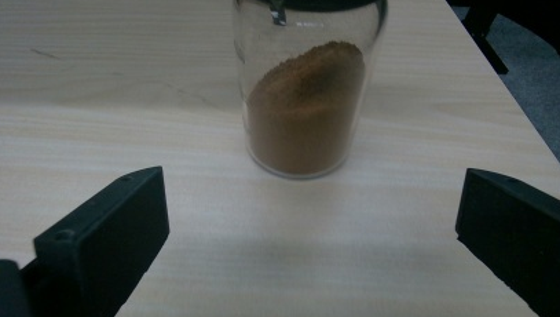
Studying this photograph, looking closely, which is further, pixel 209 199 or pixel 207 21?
pixel 207 21

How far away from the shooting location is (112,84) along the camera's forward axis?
260 millimetres

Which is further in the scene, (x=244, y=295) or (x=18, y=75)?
(x=18, y=75)

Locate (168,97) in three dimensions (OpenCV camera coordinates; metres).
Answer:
(-0.093, -0.051, 0.251)

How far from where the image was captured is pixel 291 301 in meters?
0.16

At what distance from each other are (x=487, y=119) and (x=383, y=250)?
0.510 ft

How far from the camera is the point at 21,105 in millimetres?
242

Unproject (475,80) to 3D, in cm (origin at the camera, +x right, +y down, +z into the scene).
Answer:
(18.3, -7.3, 27.5)

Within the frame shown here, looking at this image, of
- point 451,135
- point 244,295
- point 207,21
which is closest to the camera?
point 244,295

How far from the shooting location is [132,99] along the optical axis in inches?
9.78

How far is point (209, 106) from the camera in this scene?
0.24m

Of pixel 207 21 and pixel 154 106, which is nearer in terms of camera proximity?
pixel 154 106

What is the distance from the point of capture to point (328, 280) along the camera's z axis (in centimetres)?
16.3

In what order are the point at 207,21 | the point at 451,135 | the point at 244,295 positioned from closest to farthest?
the point at 244,295, the point at 451,135, the point at 207,21

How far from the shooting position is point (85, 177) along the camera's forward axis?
0.654 ft

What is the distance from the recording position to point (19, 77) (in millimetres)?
264

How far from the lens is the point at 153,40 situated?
30.7cm

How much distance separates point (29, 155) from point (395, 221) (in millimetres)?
252

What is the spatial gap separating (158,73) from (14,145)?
11.9 cm

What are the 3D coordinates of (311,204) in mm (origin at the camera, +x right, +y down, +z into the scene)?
(20, 29, 191)

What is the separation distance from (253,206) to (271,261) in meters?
0.04

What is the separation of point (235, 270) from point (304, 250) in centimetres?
4.0
